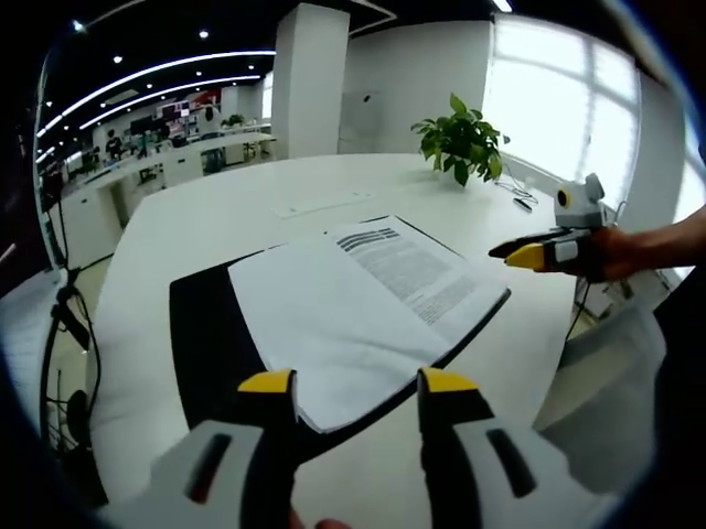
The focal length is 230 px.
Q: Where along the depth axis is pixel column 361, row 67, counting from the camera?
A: 2.65 metres.
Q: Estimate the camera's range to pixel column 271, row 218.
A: 0.49 metres.
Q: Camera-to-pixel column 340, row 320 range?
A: 0.28 metres.
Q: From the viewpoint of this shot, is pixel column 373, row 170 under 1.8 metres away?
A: Yes.
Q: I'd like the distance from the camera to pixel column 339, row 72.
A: 2.21 metres.
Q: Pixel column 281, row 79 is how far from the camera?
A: 2.09 metres.
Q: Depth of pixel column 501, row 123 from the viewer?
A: 1.73 metres.
